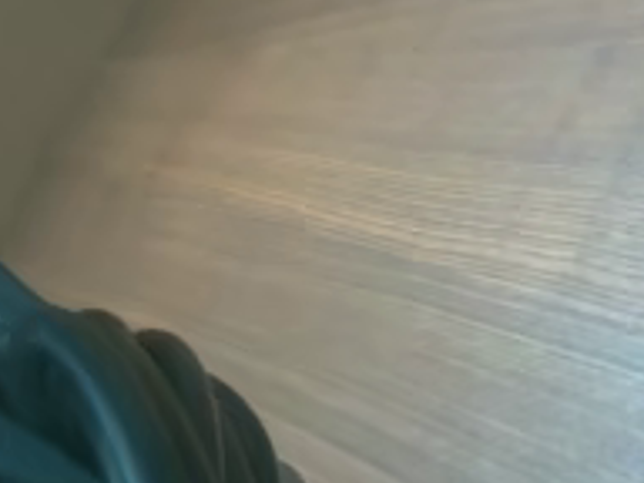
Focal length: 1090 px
(1) How long would a straight line from point column 464, row 25 to point column 471, row 246 be? Answer in centimetres. Round it. Return JSON.
Solution: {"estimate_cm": 13}
(2) Identify the one closer to the camera: point column 159, row 290 or point column 451, row 45. Return JSON.
Solution: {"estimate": "point column 451, row 45"}
(3) Distance from camera: which is greater, point column 628, row 129 or point column 464, row 25? Return JSON.
Solution: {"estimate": "point column 464, row 25"}
(4) Depth order question: does point column 85, row 105 come after point column 166, row 310 going away from the camera? Return JSON.
Solution: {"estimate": true}
(5) camera to point column 471, row 246 distance pls
Answer in centimetres. Round it. Return JSON.
Solution: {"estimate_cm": 43}
